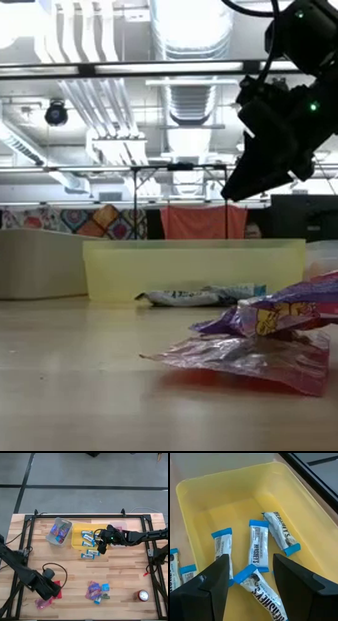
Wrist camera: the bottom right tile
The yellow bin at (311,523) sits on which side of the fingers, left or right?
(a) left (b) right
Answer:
(b)
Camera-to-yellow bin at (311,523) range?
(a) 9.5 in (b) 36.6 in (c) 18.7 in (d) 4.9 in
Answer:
(a)
